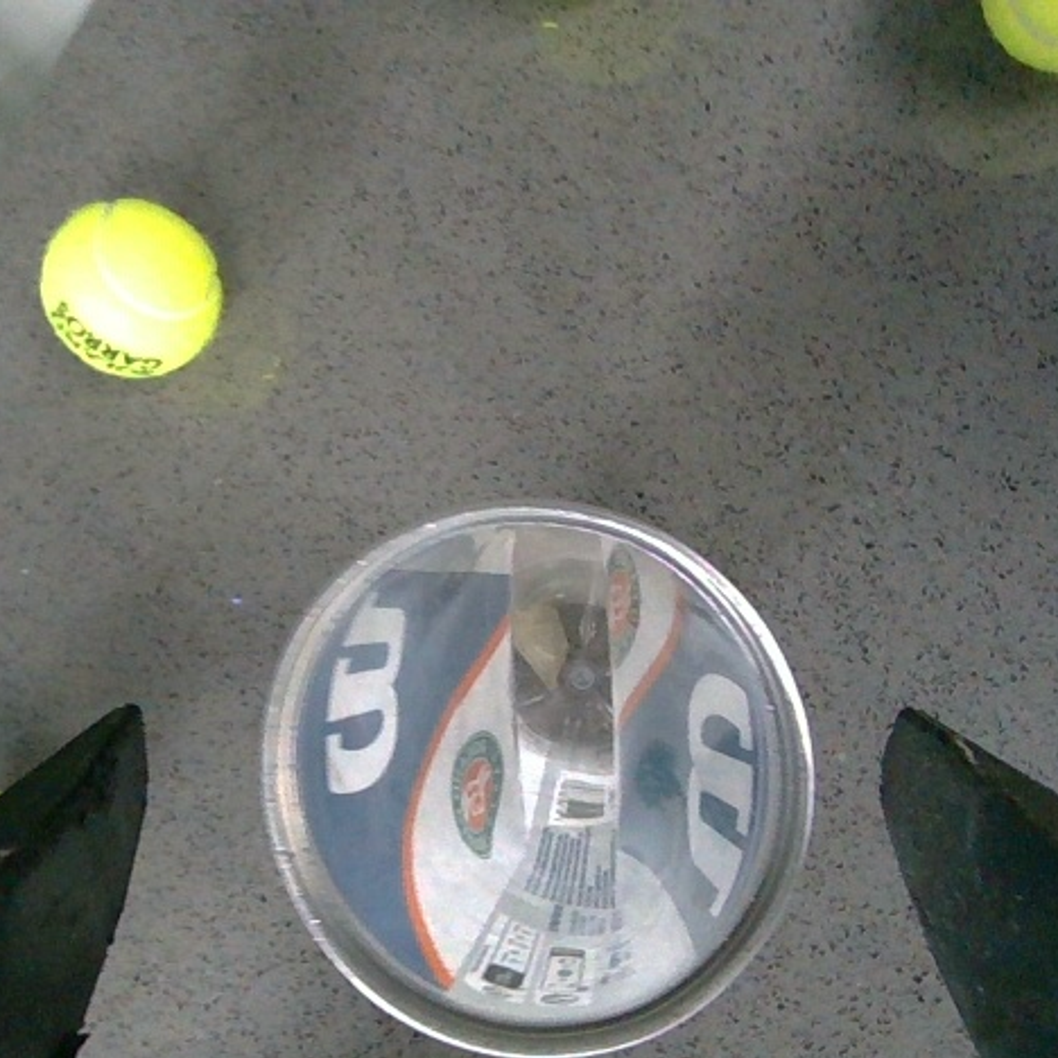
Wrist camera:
How wide is the yellow ball at pixel (x=129, y=270), for grasping purposes? Reply in plain English.
The true width of the yellow ball at pixel (x=129, y=270) is 0.068 metres.
At what distance from the camera does the yellow ball at pixel (x=129, y=270) appear? Reply in plain English.
The camera's distance to the yellow ball at pixel (x=129, y=270) comes out to 0.337 metres.
